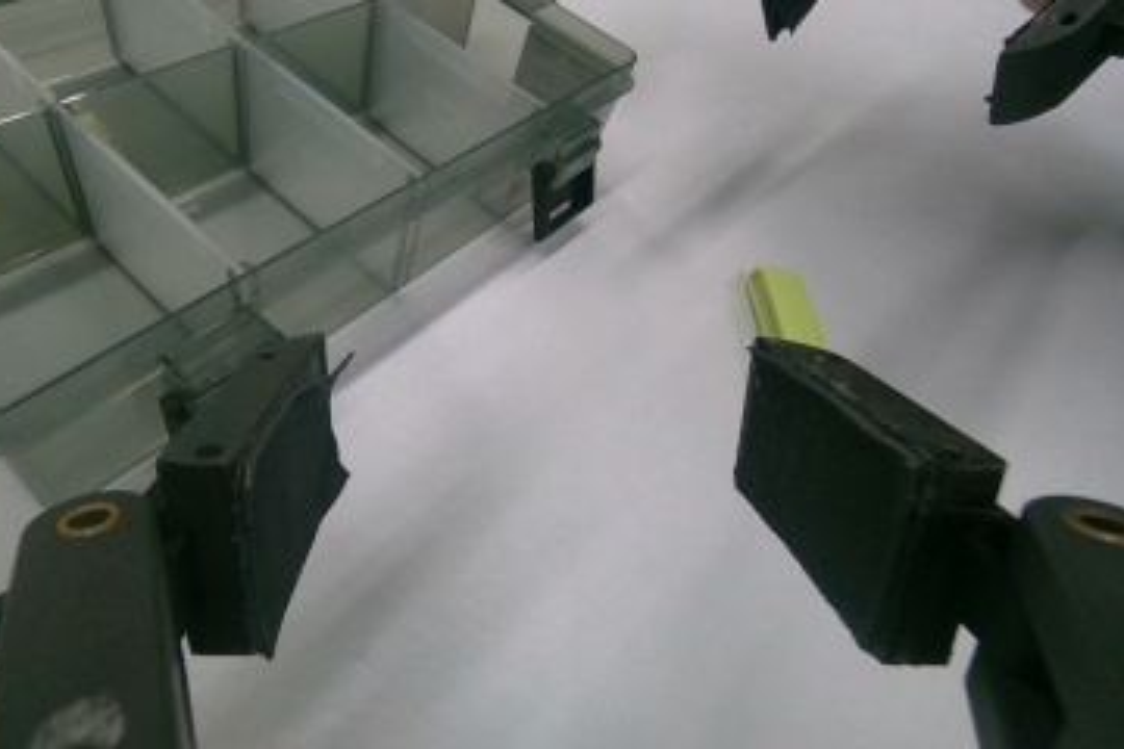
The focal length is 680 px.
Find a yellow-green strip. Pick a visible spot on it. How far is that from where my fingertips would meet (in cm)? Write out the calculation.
Where the fingertips would meet: at (529, 386), depth ≈ 11.2 cm
Yellow-green strip: at (782, 310), depth ≈ 20.0 cm
Forward = object depth − fingertip depth = 20.0 − 11.2 = 8.8 cm
Right of the fingertips ≈ 8.3 cm
Down from the fingertips ≈ -2.1 cm
Distance = √(forward² + right² + down²) = √(8.8² + 8.3² + (-2.1)²) = 12.3 cm
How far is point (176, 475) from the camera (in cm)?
6.9
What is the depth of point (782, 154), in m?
0.270
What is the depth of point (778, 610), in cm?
15.8
